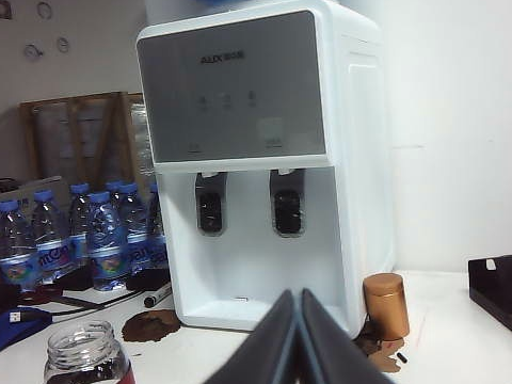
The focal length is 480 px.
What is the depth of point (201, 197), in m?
0.603
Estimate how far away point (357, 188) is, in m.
0.568
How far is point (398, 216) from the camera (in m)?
0.764
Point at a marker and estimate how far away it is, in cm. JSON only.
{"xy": [155, 298], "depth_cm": 74.4}
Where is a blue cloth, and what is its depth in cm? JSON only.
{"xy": [10, 333], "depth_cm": 65.4}
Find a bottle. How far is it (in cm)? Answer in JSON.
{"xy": [15, 242], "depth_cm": 83.3}
